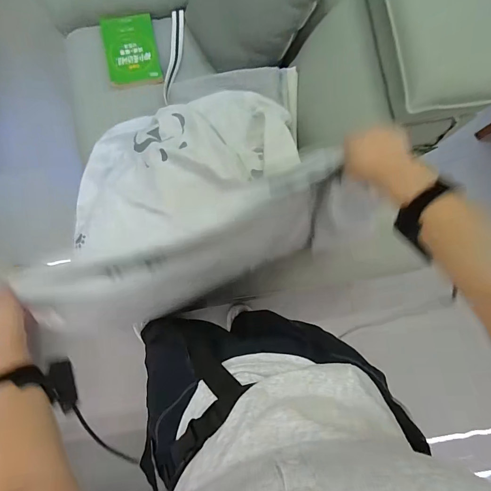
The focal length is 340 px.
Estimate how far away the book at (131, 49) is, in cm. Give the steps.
Edge pixels: (124, 15), (138, 83)
Real size ~ 19.7 cm
Apparent size = sqrt((138 - 124)**2 + (83 - 15)**2) = 69 px
Distance = focal length * real size / apparent size = 340 * 19.7 / 69 = 97.1 cm
